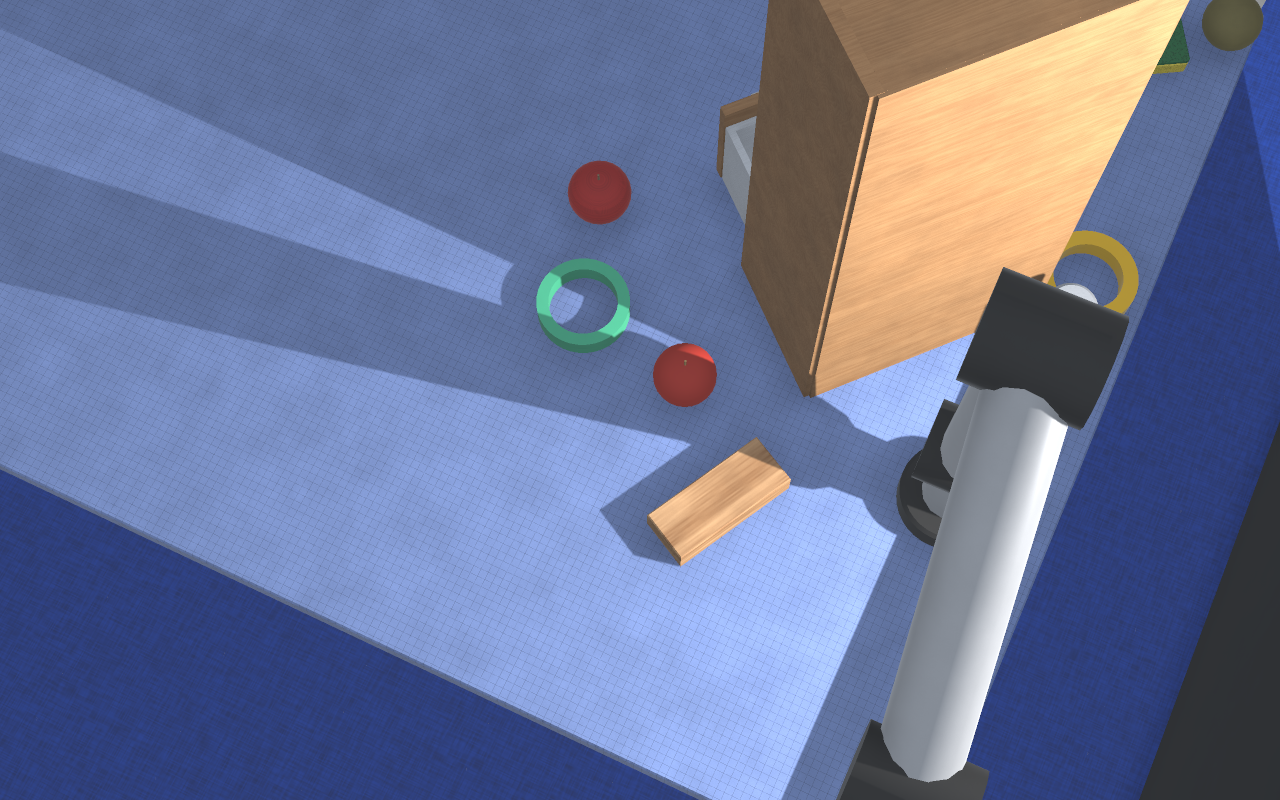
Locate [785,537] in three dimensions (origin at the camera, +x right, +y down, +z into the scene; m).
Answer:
(0.153, 0.144, 1.915)

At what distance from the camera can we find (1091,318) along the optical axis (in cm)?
121.0

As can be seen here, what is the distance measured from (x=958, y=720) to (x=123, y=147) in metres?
1.255

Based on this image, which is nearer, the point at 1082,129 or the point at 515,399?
the point at 1082,129

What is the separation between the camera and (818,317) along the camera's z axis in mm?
1767

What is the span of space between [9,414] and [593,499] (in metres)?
0.639

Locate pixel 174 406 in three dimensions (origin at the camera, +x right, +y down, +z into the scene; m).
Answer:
(-0.503, 0.007, 1.971)

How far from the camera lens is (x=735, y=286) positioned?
2.013 metres

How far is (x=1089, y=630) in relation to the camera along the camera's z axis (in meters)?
2.764

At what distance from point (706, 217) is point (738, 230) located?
1.54 inches

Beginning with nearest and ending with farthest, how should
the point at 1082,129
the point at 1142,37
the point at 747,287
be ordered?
the point at 1142,37, the point at 1082,129, the point at 747,287

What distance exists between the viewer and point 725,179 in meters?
2.031

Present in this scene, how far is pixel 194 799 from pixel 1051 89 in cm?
178.2

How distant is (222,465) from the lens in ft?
6.391

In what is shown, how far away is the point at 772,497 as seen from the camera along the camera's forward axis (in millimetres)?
1918

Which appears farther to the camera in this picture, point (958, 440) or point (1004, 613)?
point (958, 440)

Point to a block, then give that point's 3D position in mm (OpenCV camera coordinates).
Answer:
[718, 501], at (82, 105, 1894)

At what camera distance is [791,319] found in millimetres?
1882
